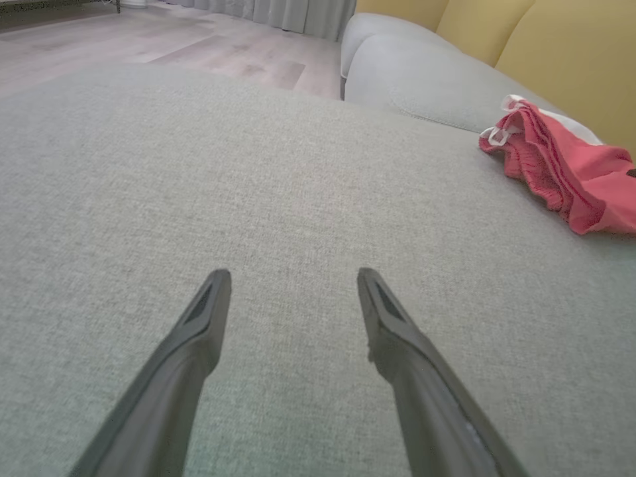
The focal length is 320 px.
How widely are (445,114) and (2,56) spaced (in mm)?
1811

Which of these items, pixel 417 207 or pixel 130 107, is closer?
pixel 417 207

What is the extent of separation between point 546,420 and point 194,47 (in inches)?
94.45

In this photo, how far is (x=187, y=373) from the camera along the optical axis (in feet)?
0.225

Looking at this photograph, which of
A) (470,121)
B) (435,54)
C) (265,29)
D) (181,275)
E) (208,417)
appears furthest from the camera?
(265,29)

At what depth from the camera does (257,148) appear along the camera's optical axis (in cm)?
25.6

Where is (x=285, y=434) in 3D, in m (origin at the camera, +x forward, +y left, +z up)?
(0.122, 0.013, -0.077)

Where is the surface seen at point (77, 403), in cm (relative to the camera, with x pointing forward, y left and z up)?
(11.0, 9.1, -6.3)

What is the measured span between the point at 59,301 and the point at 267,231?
108 millimetres

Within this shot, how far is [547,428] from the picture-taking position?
148mm

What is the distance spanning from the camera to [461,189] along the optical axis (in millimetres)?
274

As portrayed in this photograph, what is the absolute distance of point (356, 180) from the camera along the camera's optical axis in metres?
0.250

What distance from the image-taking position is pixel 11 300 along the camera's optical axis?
12.8cm

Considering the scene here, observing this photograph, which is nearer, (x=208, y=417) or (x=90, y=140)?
(x=208, y=417)

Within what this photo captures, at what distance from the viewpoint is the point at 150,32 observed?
205.1 cm

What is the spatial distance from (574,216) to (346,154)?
0.183 m

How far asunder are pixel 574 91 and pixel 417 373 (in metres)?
1.267

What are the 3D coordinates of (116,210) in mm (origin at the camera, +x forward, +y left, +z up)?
(176, 115, 16)

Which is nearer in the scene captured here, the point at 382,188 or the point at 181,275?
the point at 181,275

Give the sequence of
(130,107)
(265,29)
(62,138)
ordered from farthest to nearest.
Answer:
(265,29) → (130,107) → (62,138)

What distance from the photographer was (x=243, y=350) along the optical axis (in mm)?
139

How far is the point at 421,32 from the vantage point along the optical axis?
69.78 inches

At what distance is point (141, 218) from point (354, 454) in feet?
0.516
